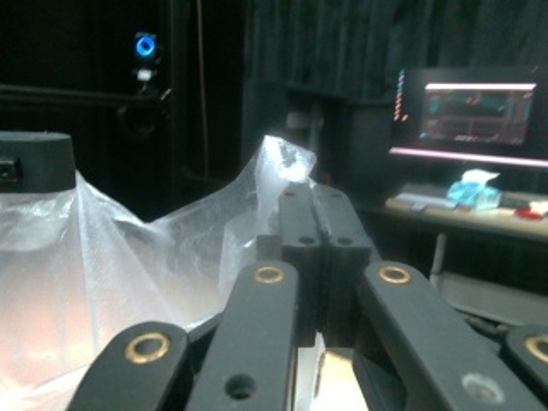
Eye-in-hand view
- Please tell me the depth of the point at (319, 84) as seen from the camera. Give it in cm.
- 212 cm
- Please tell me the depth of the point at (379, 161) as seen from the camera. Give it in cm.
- 202 cm
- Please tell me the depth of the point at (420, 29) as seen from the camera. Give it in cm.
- 179 cm
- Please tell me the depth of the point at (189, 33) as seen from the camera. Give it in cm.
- 147 cm
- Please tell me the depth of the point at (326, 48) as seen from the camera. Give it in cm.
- 206 cm
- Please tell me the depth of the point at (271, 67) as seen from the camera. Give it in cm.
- 226 cm
